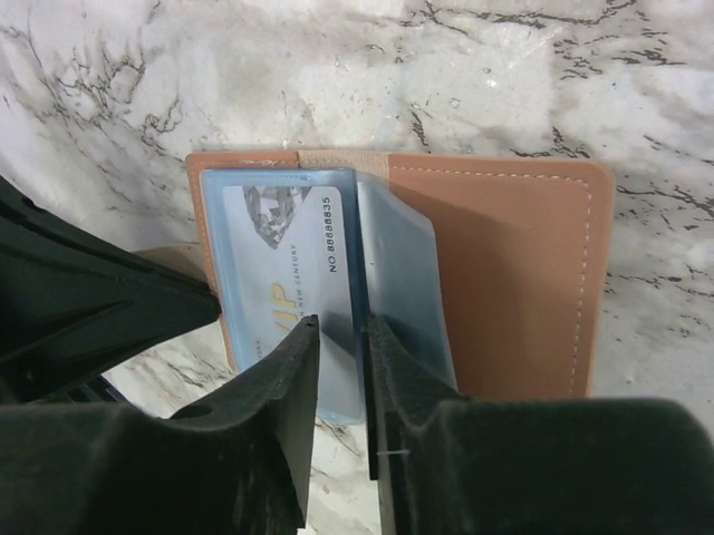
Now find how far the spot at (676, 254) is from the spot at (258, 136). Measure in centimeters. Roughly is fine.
Approx. 14 cm.
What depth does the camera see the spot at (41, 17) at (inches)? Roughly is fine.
Approx. 8 in.
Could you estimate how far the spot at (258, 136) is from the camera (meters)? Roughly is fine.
Approx. 0.16 m.
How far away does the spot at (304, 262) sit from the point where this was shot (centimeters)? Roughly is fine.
Approx. 15 cm.
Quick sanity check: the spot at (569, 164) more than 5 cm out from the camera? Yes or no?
Yes.
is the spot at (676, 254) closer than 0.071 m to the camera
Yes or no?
No.
